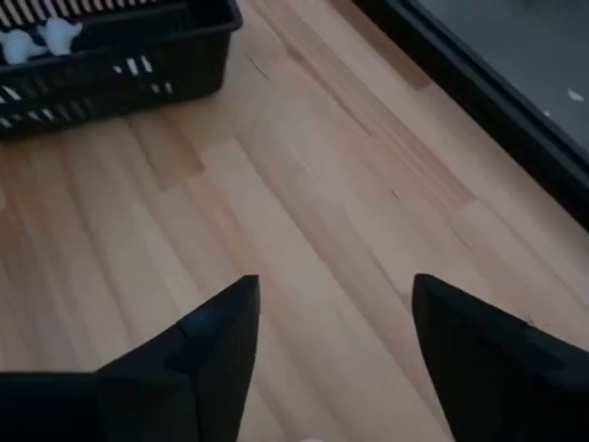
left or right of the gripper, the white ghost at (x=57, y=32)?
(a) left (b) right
(a) left
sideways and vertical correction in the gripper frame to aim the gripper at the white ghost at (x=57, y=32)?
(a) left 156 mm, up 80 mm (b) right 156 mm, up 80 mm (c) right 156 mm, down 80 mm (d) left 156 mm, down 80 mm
(a) left 156 mm, up 80 mm
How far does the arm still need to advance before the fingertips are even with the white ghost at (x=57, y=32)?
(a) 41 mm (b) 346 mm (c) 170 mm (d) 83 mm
(c) 170 mm
